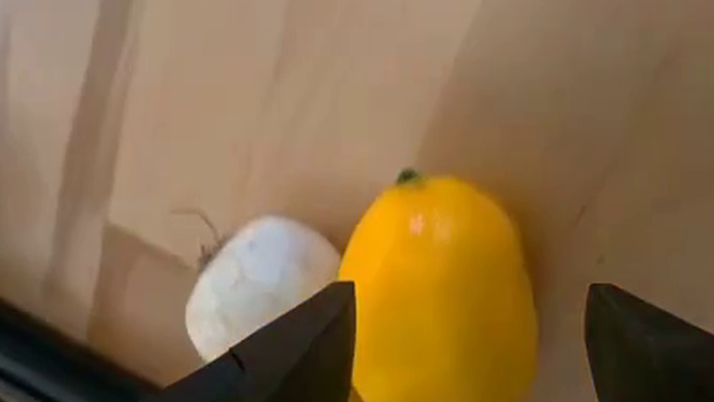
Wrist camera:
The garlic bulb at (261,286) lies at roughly 0.161 meters from the camera.
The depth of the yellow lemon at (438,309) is 0.134 meters.
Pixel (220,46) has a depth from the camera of 0.175 meters.
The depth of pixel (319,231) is 0.184 meters.
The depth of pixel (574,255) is 0.160 meters.
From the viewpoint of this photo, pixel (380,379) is 0.142 meters away.
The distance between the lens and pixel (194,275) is 0.206 meters.
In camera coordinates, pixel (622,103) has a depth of 0.144 meters.
